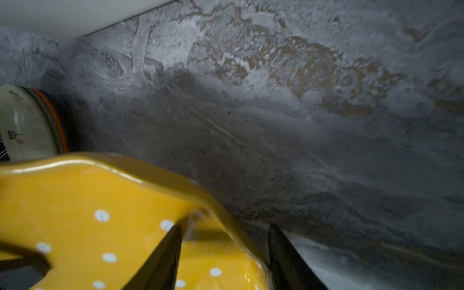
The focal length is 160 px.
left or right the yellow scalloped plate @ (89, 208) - left
